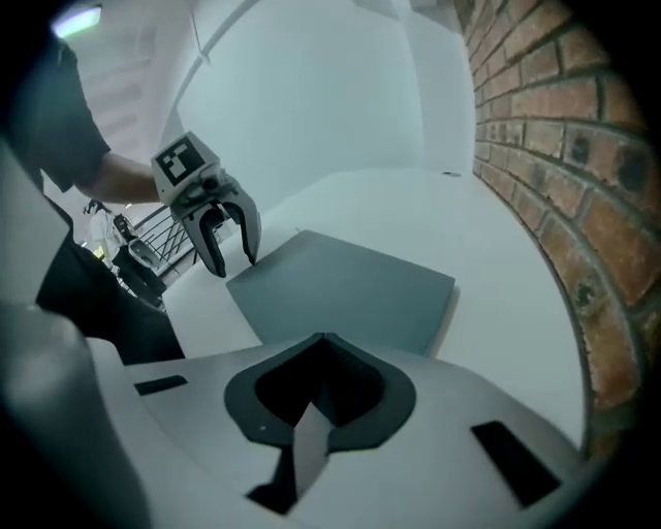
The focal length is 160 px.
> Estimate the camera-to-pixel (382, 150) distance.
0.561 meters
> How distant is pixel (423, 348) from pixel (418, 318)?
0.026 meters
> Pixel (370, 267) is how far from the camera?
0.168 meters
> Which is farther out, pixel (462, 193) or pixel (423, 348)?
pixel (462, 193)
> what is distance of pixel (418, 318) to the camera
0.120 meters
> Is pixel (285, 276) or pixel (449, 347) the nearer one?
pixel (449, 347)
